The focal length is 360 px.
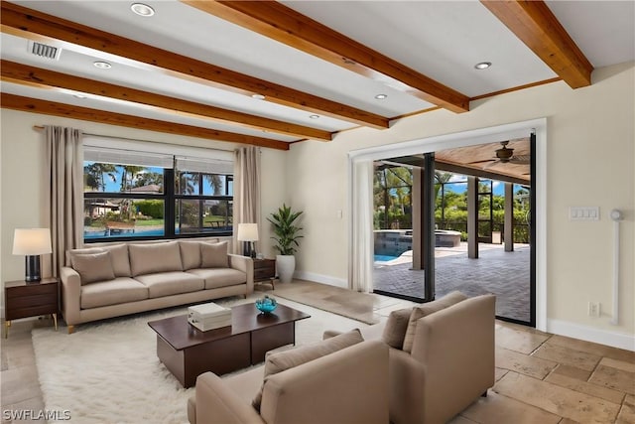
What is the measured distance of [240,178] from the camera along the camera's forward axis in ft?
21.0

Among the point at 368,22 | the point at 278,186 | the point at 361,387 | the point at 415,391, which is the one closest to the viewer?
the point at 361,387

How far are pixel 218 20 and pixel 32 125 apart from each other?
3.43 meters

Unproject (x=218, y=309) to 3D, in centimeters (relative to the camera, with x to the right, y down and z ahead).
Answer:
(-84, 83, 309)

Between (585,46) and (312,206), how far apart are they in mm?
4519

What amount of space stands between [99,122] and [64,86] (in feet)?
4.70

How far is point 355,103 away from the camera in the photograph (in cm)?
463

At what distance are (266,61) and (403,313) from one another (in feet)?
8.21

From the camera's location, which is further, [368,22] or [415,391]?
[368,22]

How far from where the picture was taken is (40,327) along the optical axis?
13.2 ft

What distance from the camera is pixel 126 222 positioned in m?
5.46

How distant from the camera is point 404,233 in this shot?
613cm

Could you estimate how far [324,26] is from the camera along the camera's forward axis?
269cm

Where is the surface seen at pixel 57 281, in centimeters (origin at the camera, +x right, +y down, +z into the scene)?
(-290, 77, 405)

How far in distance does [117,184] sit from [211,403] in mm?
4746

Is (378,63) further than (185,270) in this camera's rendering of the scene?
No

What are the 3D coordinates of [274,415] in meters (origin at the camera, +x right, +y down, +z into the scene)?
(-0.16, 0.75, 1.34)

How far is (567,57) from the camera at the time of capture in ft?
9.55

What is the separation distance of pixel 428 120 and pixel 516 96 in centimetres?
110

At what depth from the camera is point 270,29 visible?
2.44 m

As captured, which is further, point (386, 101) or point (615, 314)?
point (386, 101)

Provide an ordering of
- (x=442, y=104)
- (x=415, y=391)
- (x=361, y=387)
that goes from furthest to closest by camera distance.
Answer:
(x=442, y=104), (x=415, y=391), (x=361, y=387)

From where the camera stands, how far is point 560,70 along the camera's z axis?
10.4 feet
